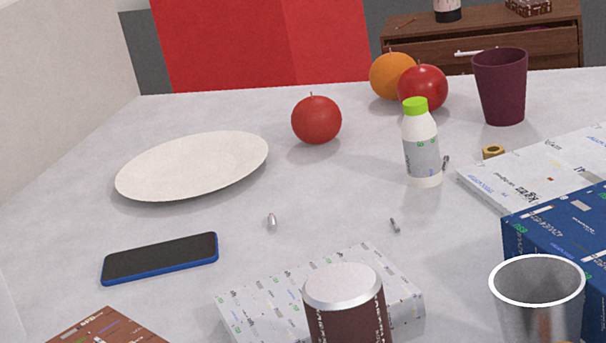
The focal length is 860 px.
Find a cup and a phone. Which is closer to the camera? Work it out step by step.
Cup: pixel (502, 84), depth ≈ 115.7 cm
Phone: pixel (159, 259), depth ≈ 101.7 cm
Compare the depths: 101.7 < 115.7
Closer to the camera: phone
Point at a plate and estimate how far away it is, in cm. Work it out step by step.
Position in the image: (191, 166)
Endpoints: (116, 186), (267, 145)
Apparent span = sqrt((267 - 116)^2 + (186 - 145)^2) = 156 px
Real span ≈ 22.5 cm
Depth = focal length * real span / apparent span = 860 * 22.5 / 156 = 124.0 cm
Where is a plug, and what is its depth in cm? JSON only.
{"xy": [272, 221], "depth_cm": 104.5}
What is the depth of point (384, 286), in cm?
84.3
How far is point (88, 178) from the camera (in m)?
1.30
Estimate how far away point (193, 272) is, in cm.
99.1
